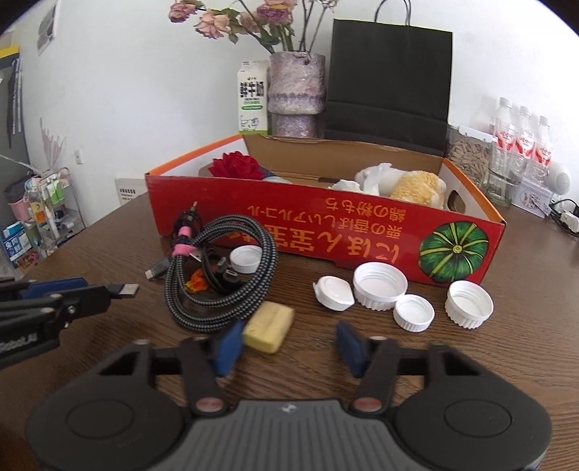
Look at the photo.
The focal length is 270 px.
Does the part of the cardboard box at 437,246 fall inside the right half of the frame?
Yes.
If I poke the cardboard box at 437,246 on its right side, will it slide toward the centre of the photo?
Yes.
